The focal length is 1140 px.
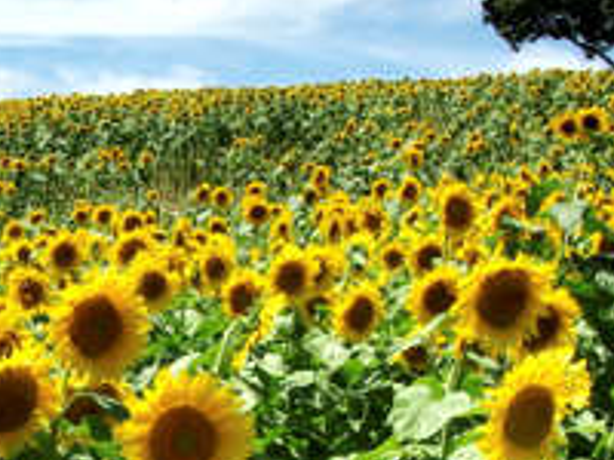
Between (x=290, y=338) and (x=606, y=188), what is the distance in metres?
4.99

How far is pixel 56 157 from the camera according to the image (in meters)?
19.1

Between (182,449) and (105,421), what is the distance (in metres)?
0.87

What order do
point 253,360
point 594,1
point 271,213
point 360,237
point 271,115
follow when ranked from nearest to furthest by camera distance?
point 253,360, point 360,237, point 271,213, point 271,115, point 594,1

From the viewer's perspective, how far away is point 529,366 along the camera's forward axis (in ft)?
9.44

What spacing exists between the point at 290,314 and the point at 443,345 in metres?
0.83

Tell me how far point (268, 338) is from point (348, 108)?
62.8 ft

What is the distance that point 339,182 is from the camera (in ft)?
57.1

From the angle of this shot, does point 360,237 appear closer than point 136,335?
No

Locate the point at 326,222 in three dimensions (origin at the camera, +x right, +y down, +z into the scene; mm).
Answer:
(88, -48, 6820)

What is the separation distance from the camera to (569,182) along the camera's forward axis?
235 inches

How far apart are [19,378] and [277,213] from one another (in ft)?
18.7

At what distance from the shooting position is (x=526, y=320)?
3664 mm

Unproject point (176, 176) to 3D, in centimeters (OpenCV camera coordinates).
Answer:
(-231, -93, 2014)

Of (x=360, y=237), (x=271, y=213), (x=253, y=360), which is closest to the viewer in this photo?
(x=253, y=360)

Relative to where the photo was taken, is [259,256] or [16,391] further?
[259,256]

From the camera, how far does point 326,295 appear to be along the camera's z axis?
525 centimetres

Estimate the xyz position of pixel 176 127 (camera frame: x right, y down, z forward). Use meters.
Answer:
(-2.60, -2.03, 22.67)

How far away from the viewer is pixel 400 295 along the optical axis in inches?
224

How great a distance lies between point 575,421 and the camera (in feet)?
14.4

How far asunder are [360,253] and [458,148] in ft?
40.2

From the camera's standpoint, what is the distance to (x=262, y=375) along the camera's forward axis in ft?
14.9

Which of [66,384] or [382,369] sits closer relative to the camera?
[66,384]
